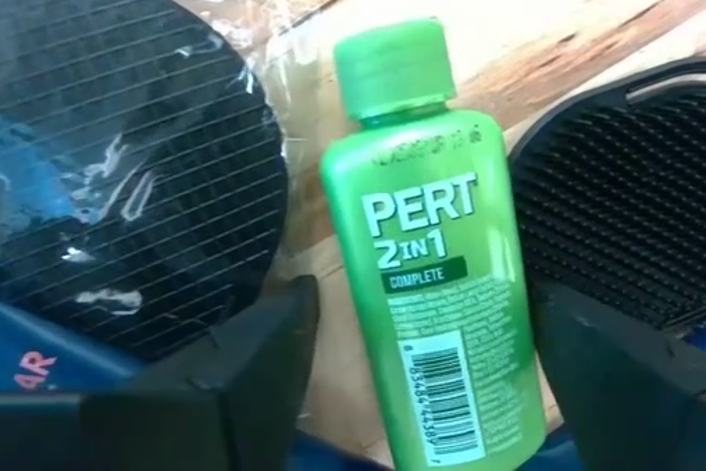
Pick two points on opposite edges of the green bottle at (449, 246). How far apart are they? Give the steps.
Physical size ≈ 3.6 cm
Edge pixels: (345, 262), (517, 237)
Size in the image = sqrt((517 - 345)^2 + (262 - 237)^2) = 174 px
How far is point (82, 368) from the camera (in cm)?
8.1
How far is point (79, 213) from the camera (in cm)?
8.5
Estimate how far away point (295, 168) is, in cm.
10.1
